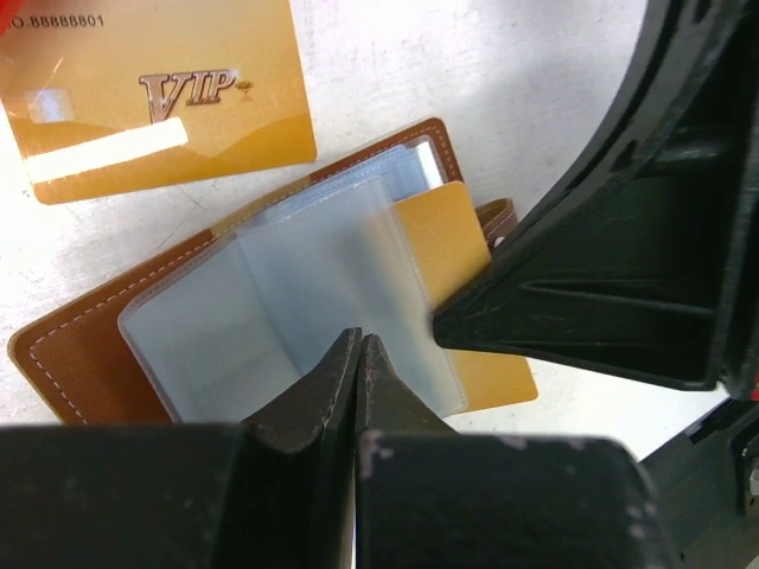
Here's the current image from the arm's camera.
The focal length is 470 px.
(1) You're trying to reach the gold card at x=138, y=94. Move left or right? Answer in a sentence.
Solution: That's left.
(2) what's the forward distance to the gold card at x=138, y=94 from the fingertips along the approach axis
Answer in a sentence.
Solution: That'd be 4.9 centimetres.
